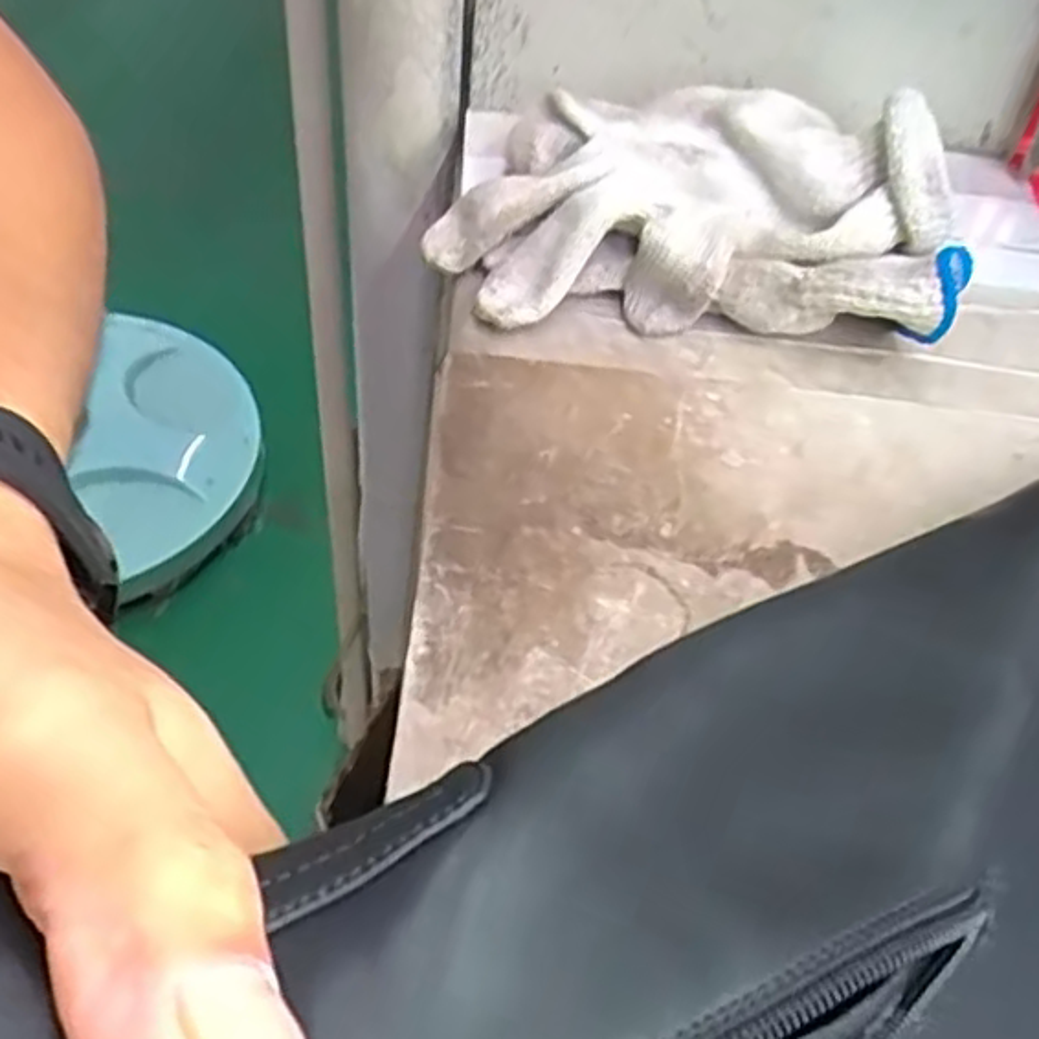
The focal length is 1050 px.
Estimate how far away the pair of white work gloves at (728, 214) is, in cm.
38.1
